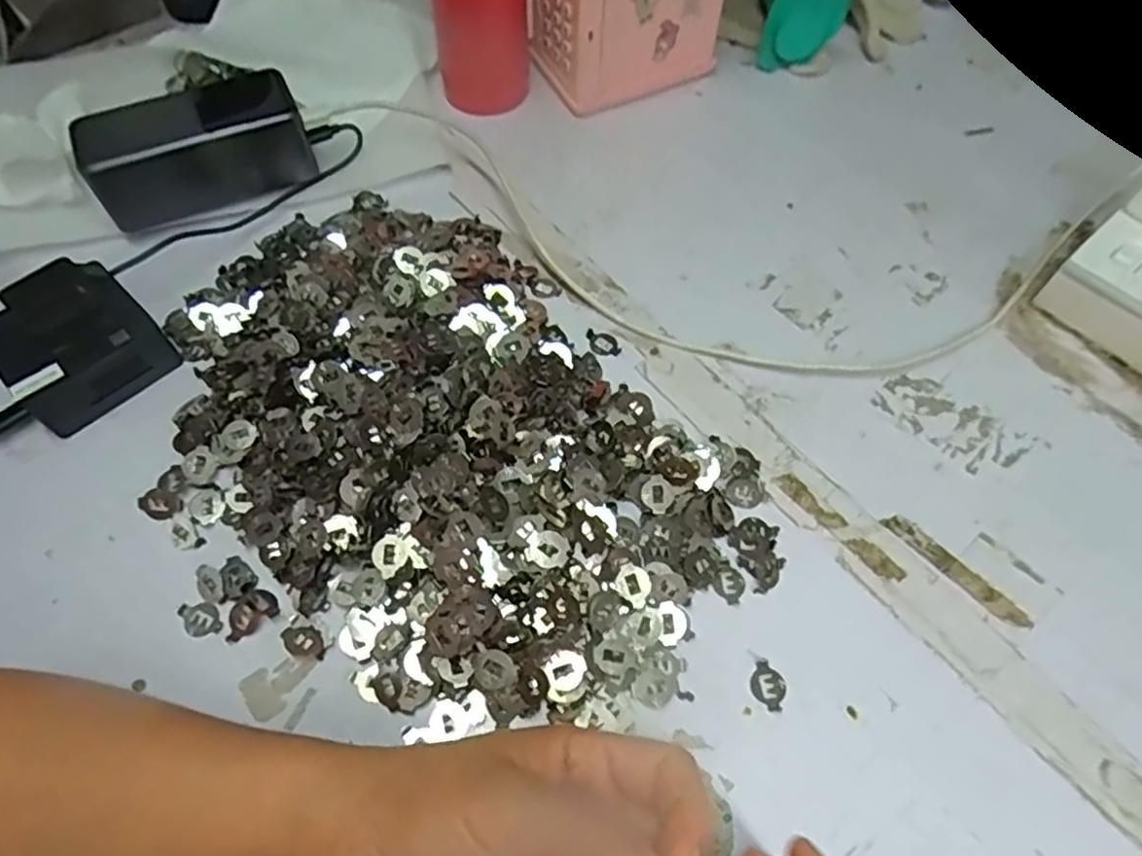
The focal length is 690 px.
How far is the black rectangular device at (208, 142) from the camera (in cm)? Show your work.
Edges: (85, 184), (302, 121)
Actual size ~ 14.2 cm
Size in the image = sqrt((302 - 85)**2 + (184 - 121)**2) = 226 px
Depth = focal length * actual size / size in the image = 690 * 14.2 / 226 = 43.4 cm
